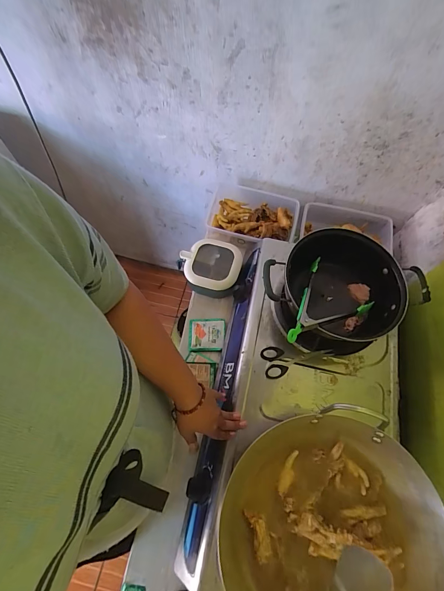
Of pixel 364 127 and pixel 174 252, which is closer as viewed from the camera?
pixel 364 127

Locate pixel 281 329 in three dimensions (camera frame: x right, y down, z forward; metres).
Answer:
(0.129, 0.075, 0.678)

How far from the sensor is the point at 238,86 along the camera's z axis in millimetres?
650

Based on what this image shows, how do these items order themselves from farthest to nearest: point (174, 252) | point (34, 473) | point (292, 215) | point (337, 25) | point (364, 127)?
point (174, 252)
point (292, 215)
point (364, 127)
point (337, 25)
point (34, 473)

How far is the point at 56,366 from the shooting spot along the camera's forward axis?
224 mm

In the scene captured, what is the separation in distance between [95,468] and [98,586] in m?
1.218

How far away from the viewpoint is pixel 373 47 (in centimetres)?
52.6

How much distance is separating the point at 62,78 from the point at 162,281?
0.869 m

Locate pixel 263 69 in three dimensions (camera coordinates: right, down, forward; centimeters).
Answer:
(8.1, -44.0, 60.4)

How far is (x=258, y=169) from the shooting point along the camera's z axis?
0.843 metres

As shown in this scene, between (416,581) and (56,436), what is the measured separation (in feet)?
1.847

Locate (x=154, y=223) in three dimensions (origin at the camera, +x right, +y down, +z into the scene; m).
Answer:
(-0.259, -0.279, 1.196)

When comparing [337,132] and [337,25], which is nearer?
[337,25]

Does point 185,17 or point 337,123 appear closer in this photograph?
point 185,17

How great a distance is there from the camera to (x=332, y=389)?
0.631m

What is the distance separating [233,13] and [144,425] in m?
0.731

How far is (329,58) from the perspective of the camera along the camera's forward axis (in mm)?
566

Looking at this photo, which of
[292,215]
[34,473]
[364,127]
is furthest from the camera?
[292,215]

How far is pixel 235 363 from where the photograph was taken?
665 millimetres

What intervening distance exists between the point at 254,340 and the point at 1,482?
0.520m

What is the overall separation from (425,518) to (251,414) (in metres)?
0.310

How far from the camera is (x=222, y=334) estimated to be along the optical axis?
0.754 metres

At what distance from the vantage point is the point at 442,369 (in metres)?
0.639
